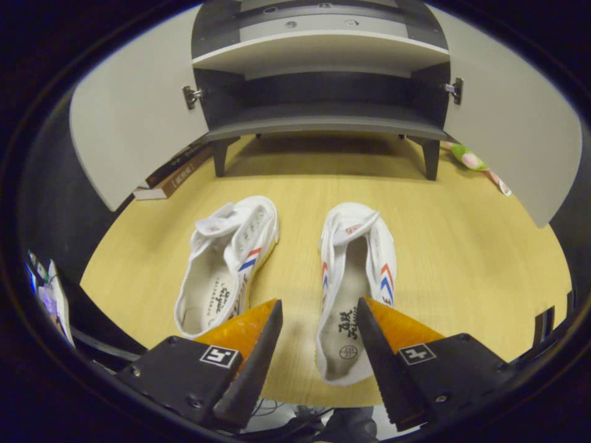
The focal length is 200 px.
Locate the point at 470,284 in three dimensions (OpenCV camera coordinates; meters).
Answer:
(0.225, 0.093, 0.167)

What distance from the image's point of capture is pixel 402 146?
1.444 feet

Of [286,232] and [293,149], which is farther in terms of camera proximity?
[293,149]

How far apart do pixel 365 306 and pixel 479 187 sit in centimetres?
43.4

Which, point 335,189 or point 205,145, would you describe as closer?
point 335,189

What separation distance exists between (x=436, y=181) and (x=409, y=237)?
0.197 m

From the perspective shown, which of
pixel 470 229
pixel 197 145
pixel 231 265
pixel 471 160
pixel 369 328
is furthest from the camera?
pixel 197 145

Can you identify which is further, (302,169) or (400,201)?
(302,169)

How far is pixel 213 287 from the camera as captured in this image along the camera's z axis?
0.202 metres

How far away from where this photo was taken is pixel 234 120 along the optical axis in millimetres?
379

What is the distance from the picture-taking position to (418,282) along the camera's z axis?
0.624 ft

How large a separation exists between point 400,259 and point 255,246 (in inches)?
6.97

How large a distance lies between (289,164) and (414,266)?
1.108ft

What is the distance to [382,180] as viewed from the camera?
1.113ft

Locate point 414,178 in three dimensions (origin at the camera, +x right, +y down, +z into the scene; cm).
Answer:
(23.6, -10.2, 33.6)

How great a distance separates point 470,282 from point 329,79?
0.604 m

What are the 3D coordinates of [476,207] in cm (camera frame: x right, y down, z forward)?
(34.3, -3.5, 25.4)

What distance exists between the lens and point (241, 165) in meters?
0.451

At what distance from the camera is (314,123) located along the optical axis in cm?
27.8

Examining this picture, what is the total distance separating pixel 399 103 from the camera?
40.1 cm

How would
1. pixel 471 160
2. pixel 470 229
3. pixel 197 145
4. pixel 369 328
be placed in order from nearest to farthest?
pixel 369 328
pixel 470 229
pixel 471 160
pixel 197 145

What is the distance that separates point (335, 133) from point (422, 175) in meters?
0.303

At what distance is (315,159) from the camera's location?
0.422 meters
